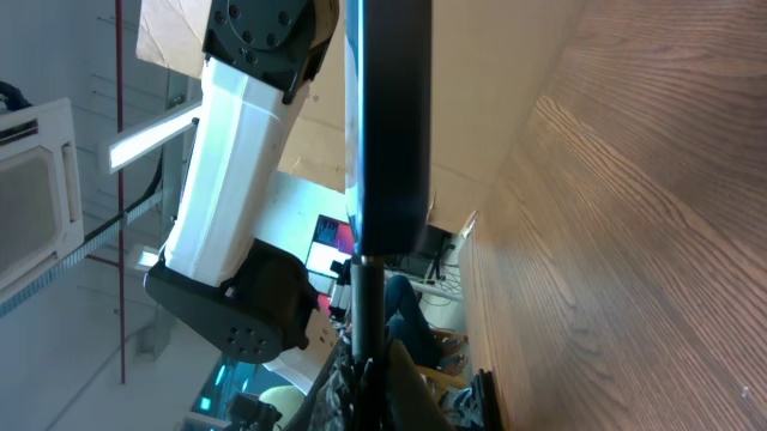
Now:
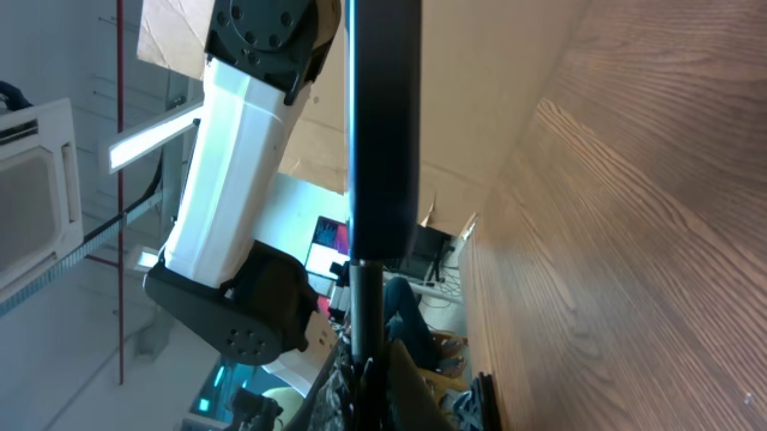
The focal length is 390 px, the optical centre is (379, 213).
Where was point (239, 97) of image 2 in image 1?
[237, 96]
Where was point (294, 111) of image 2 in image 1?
[292, 110]
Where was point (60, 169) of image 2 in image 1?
[60, 169]
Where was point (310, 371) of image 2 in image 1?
[311, 369]
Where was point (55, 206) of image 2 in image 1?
[56, 206]
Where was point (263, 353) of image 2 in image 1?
[263, 352]
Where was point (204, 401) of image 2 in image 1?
[205, 400]
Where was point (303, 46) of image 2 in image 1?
[301, 44]
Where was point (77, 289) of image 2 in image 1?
[78, 288]
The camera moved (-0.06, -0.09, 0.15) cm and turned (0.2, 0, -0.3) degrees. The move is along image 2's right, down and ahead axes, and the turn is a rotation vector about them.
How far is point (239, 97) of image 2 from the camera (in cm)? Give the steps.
Same point in image 1: (237, 96)
Lens distortion: small
With the camera's turn undone = (237, 96) rotated by (-0.2, 0, 0.3) degrees = (238, 97)
Disparity in x = 238 - 239 = -1 px, too small to triangulate
Depth ≈ 23.9 cm
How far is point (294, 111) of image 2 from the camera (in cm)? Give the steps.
Same point in image 1: (292, 110)
Lens distortion: small
With the camera's turn undone = (292, 110) rotated by (-0.2, 0, 0.3) degrees = (293, 111)
Disparity in x = 293 - 294 = -1 px, too small to triangulate
Depth ≈ 25.2 cm
